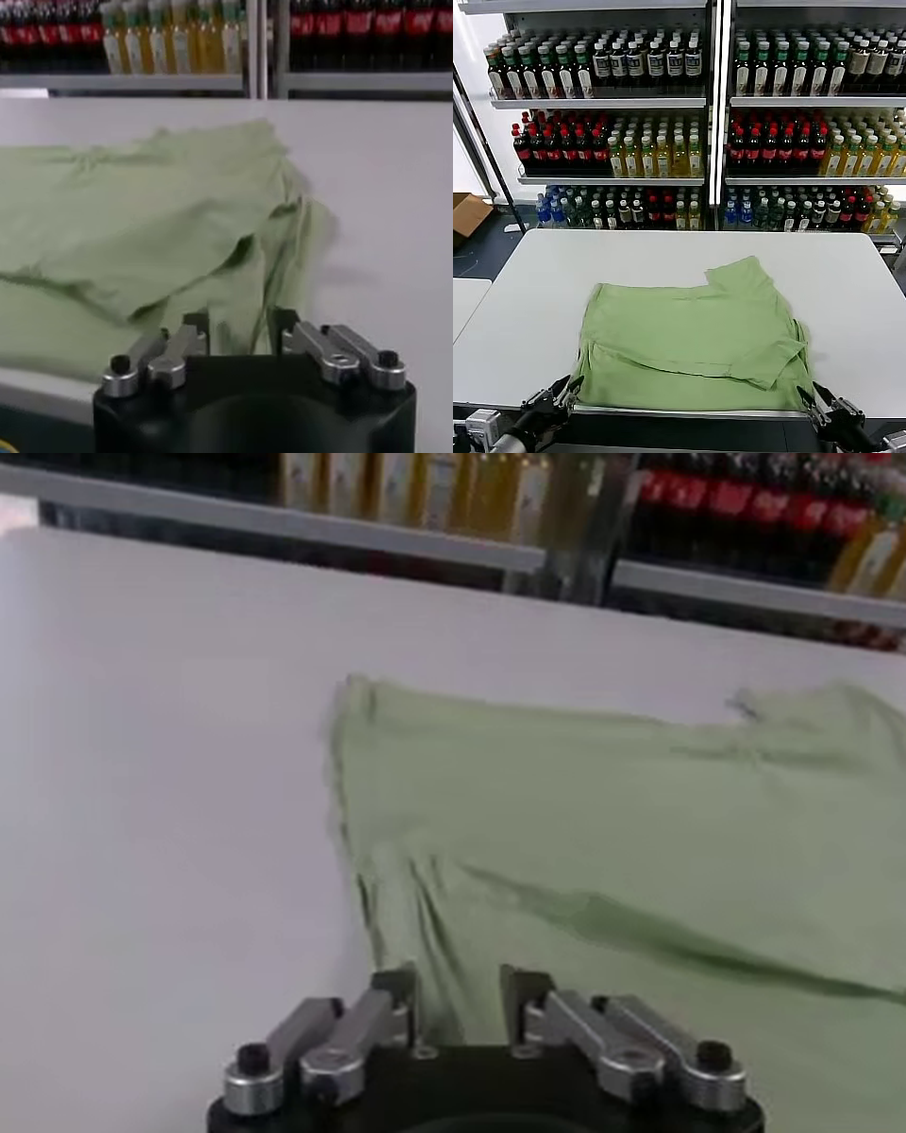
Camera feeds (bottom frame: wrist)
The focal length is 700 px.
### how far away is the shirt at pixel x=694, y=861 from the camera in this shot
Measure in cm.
40.2 centimeters

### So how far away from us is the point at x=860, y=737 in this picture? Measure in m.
0.576 meters

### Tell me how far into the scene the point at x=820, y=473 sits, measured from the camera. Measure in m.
1.164 meters

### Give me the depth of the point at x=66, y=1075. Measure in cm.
22.9 centimeters

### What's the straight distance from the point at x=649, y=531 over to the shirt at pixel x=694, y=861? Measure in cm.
92.9 centimeters

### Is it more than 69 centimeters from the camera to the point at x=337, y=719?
no

